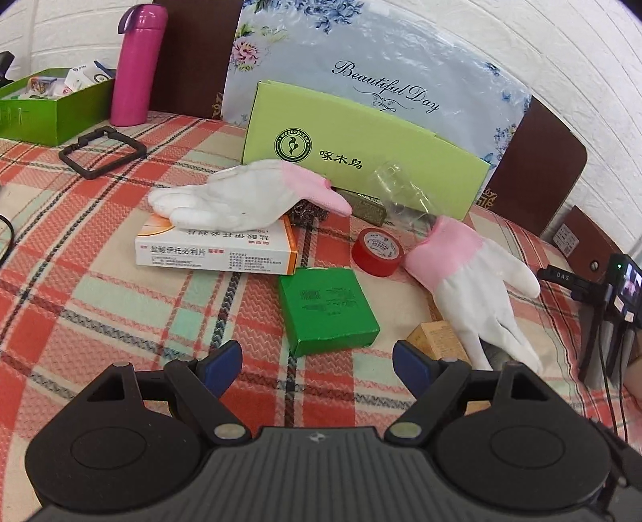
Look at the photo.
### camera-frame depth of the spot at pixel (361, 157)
288 mm.

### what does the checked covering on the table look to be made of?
It looks like woven fabric.

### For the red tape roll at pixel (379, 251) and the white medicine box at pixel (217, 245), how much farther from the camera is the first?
77 mm.

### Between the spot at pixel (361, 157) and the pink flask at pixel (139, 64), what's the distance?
354 mm.

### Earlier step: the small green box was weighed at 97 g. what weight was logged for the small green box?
97 g

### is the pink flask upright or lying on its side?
The pink flask is standing upright.

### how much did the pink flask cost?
can't tell from the photo

